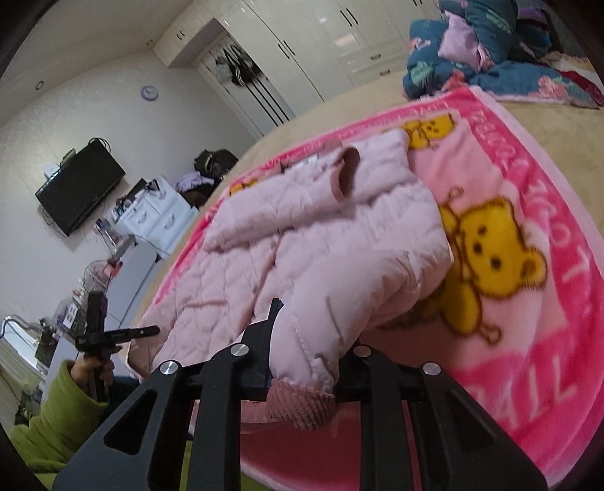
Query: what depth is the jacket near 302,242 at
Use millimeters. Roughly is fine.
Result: Estimated at 373 millimetres.
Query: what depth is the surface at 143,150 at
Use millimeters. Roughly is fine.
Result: Estimated at 1789 millimetres.
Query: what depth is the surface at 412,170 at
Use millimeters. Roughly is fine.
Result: Estimated at 368 millimetres.
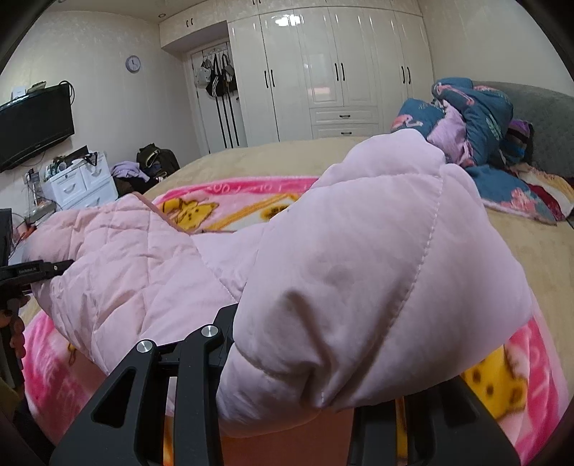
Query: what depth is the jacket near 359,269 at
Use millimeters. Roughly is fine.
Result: Estimated at 54 millimetres.
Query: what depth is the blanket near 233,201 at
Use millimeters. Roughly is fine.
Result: Estimated at 624 millimetres.
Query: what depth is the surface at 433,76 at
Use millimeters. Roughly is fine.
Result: Estimated at 1647 millimetres.
